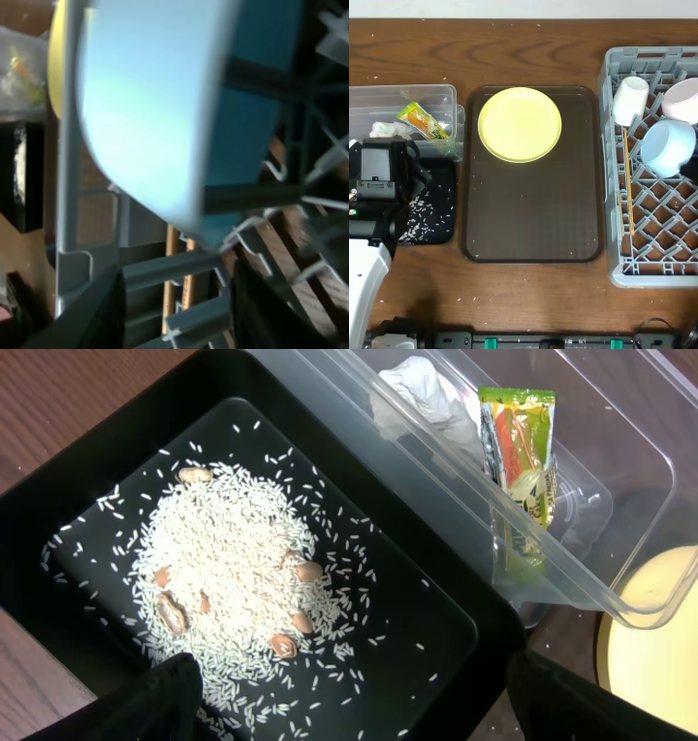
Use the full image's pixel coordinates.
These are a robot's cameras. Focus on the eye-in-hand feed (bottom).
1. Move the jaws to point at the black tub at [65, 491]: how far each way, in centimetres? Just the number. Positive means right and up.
[-16.5, 1.2]
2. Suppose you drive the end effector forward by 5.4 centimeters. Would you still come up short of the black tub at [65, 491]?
yep
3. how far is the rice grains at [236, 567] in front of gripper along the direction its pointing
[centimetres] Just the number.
12.6
